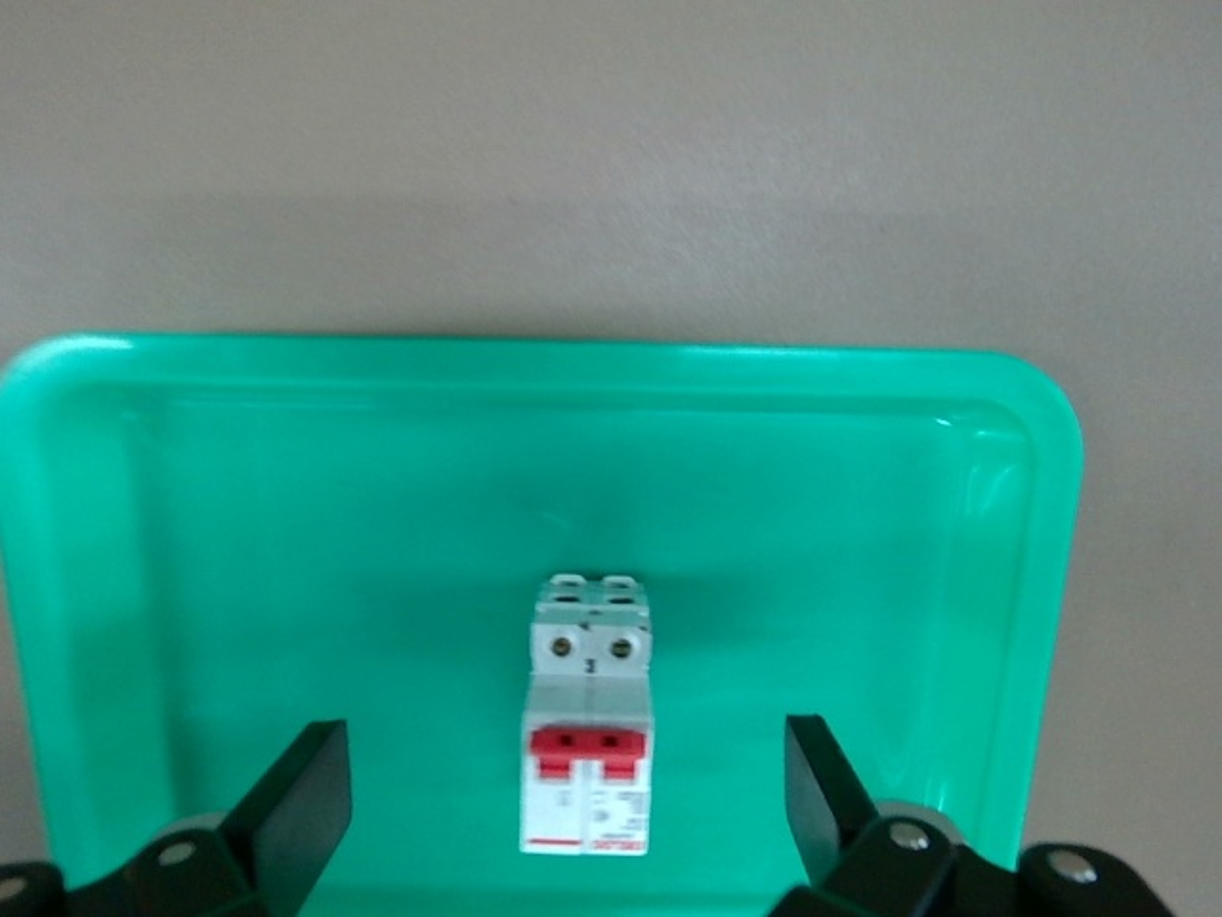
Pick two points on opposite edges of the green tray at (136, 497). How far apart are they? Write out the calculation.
Actual span: about 33.4 cm
Edges: (12, 621), (1054, 638)
Span in the image = sqrt((1054 - 12)^2 + (638 - 621)^2) = 1042 px
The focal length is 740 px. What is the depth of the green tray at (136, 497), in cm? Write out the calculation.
Depth = focal length * actual span / span in the image = 740 * 33.4 / 1042 = 23.7 cm
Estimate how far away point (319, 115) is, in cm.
22.5
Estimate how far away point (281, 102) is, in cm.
22.4
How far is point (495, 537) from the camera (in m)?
0.257
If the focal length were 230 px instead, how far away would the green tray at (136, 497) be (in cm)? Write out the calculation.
Depth = focal length * actual span / span in the image = 230 * 33.4 / 1042 = 7.4 cm
